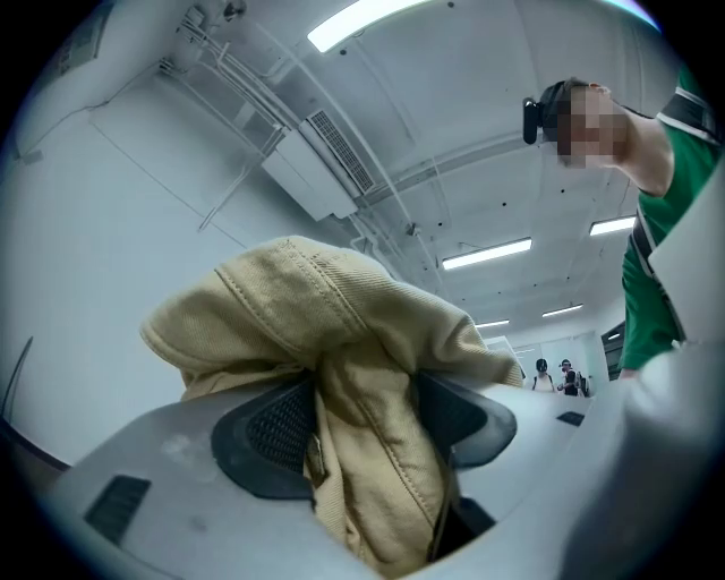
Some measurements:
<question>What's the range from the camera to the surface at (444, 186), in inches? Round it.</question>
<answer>around 78 in</answer>
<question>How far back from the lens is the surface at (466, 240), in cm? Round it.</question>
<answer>around 279 cm</answer>
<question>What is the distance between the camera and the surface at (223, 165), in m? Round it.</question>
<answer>around 1.12 m</answer>
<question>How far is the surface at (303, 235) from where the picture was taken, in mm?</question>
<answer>around 1929 mm</answer>
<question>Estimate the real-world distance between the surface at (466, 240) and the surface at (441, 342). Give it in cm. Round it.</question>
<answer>around 337 cm</answer>
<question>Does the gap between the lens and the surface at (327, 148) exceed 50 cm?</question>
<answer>yes</answer>
